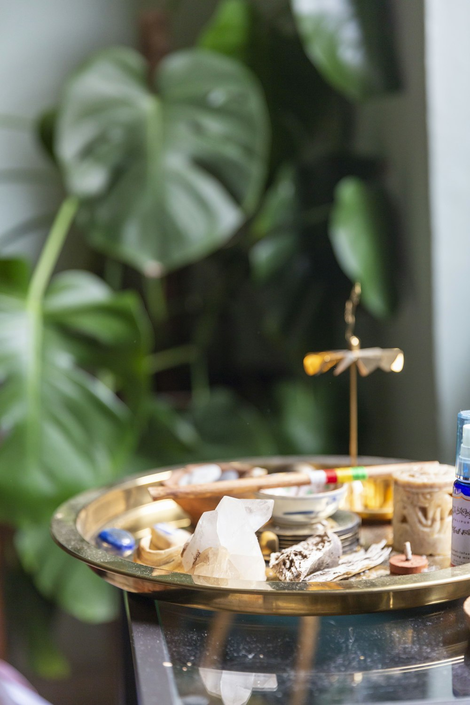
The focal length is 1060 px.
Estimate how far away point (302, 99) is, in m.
1.71
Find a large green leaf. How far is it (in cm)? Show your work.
Position in the image: (163, 154)
Endpoints: (159, 275), (169, 55)
Size in the image = sqrt((169 - 159)^2 + (275 - 55)^2) = 220 px
True size ≈ 29.2 cm
Distance from the camera = focal length * true size / size in the image = 1060 * 29.2 / 220 = 140.7 cm
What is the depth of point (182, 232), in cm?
133.1
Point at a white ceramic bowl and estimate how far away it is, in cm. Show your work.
Position in the image: (302, 503)
Endpoints: (256, 496), (341, 500)
Size in the image = sqrt((341 - 256)^2 + (500 - 496)^2) = 85 px
True size ≈ 6.6 cm
Distance from the camera = focal length * true size / size in the image = 1060 * 6.6 / 85 = 82.3 cm
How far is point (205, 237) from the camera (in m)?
1.35
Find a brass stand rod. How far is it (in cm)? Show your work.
Position in the image: (353, 414)
Endpoints: (353, 362), (353, 465)
Size in the image = 465 - 362 = 103 px
True size ≈ 8.8 cm
Distance from the camera = focal length * true size / size in the image = 1060 * 8.8 / 103 = 90.6 cm
